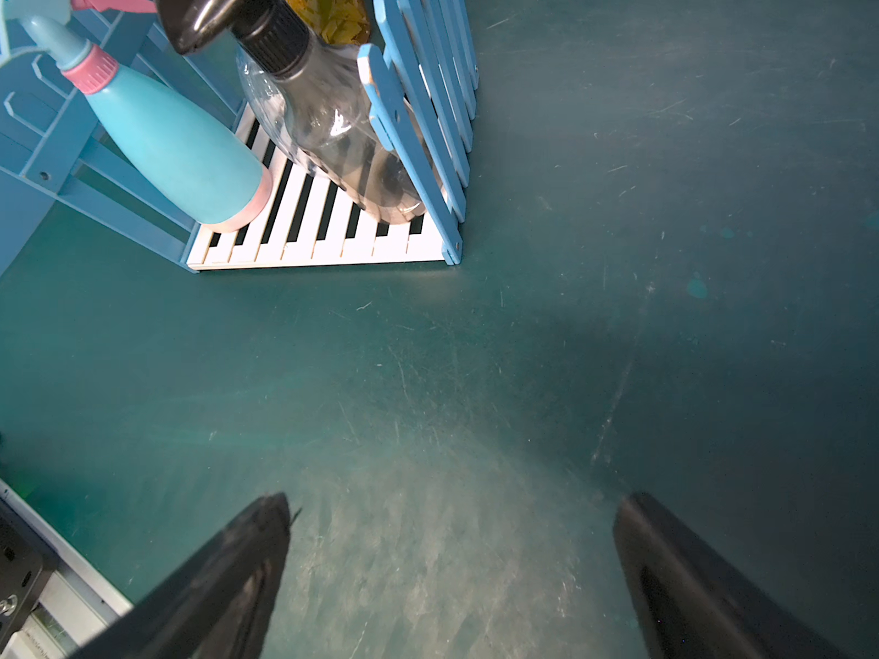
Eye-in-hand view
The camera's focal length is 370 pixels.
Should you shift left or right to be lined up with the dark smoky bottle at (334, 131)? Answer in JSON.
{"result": "left"}

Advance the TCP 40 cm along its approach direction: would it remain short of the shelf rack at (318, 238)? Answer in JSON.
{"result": false}

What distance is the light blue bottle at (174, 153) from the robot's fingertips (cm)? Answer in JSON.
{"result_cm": 35.8}

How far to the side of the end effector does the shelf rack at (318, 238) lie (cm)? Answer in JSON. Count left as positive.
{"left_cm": 12.1}

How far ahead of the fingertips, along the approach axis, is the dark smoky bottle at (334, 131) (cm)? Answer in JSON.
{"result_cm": 21.0}

